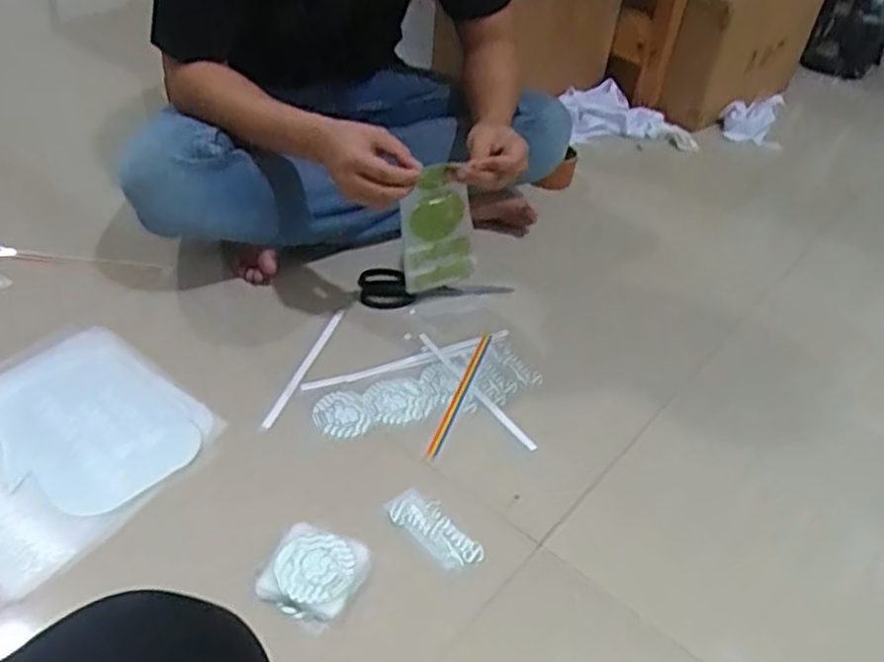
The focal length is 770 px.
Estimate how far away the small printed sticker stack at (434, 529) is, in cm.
73.9
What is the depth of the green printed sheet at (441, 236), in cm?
94.1
